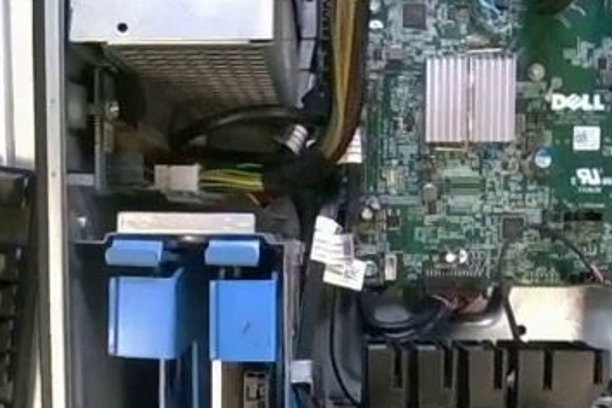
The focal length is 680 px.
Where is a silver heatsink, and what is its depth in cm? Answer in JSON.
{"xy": [471, 87], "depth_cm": 33.7}
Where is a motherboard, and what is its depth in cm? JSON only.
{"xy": [609, 44], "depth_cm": 34.0}
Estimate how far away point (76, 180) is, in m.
0.22
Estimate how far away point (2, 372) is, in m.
0.36
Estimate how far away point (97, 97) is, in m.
0.23
